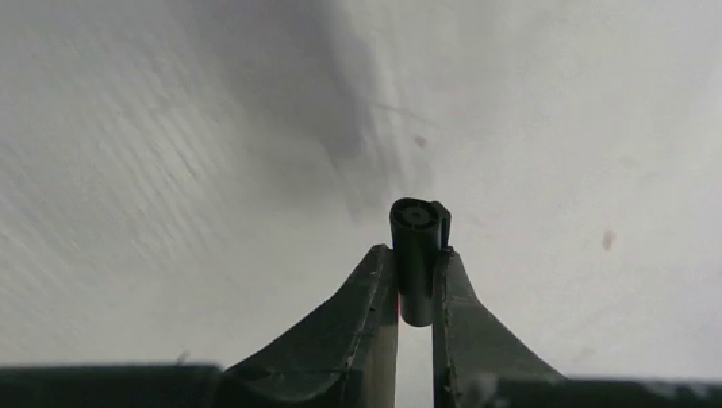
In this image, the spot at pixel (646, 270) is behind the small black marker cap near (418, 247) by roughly 15 cm.
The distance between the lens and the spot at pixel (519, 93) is 16 cm.
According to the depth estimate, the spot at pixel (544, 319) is 28 cm from the camera.
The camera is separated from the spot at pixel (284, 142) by 15 cm.
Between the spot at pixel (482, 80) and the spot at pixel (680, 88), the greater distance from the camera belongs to the spot at pixel (680, 88).
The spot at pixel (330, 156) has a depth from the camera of 16 cm.
